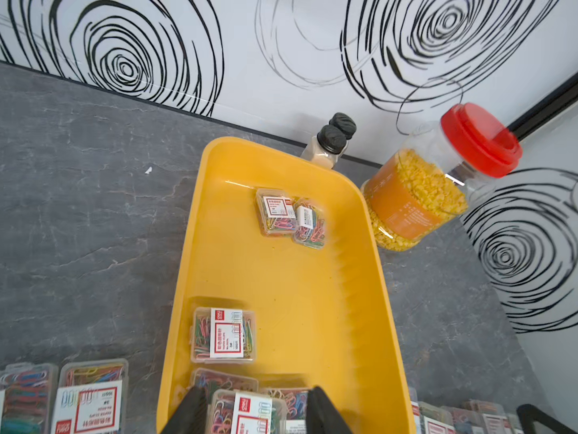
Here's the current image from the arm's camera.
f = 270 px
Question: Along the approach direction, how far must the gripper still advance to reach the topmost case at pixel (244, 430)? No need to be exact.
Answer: The topmost case at pixel (244, 430) lies ahead of the gripper tips, along the gripper axis, by 7 cm.

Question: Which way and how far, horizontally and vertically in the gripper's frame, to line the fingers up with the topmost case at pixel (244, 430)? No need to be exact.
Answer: The in-plane displacement from the gripper axis to the topmost case at pixel (244, 430) amounts to 1 cm left and 15 cm down.

